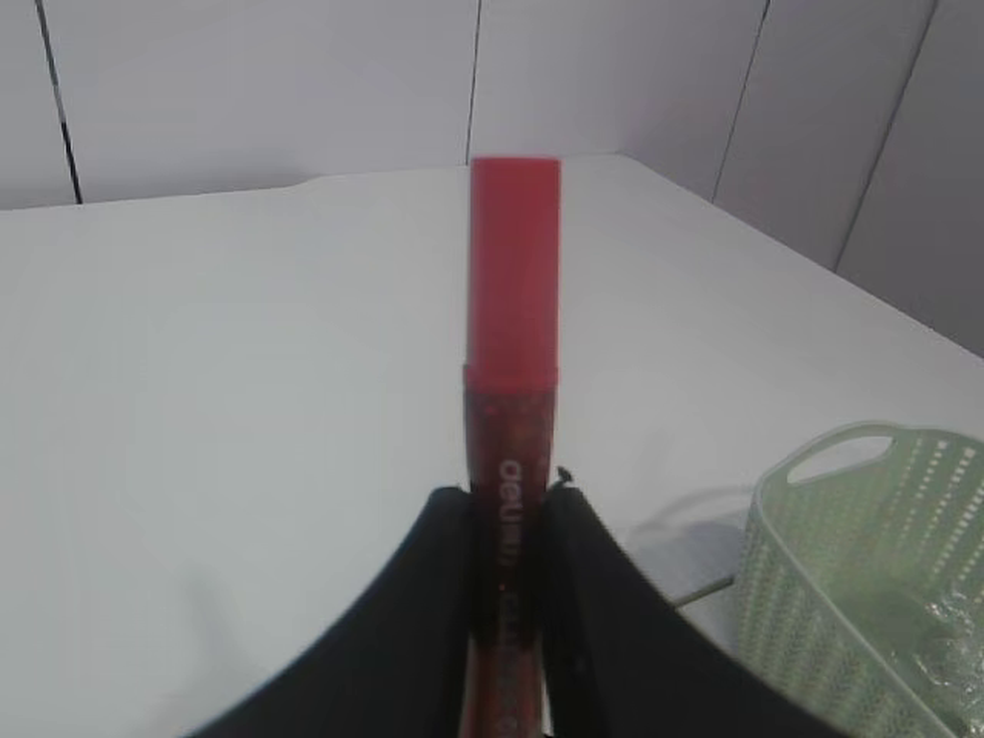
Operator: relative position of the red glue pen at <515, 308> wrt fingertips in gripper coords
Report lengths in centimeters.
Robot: right 0.1 cm; up 4.1 cm; back 0.5 cm
